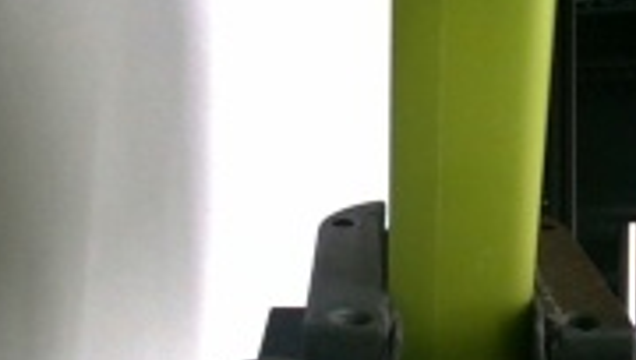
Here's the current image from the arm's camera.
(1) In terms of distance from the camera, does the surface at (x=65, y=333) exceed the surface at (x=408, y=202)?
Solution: yes
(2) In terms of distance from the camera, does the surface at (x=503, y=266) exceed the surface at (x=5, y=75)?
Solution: no
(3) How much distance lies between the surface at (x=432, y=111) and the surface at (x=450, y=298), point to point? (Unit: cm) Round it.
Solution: roughly 2 cm
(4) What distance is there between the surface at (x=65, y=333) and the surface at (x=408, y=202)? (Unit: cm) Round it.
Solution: roughly 10 cm
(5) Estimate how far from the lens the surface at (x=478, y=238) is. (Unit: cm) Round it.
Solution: roughly 8 cm
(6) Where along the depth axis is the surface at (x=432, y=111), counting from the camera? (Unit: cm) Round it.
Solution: roughly 7 cm
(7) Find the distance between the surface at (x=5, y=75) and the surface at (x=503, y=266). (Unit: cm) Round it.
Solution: roughly 10 cm
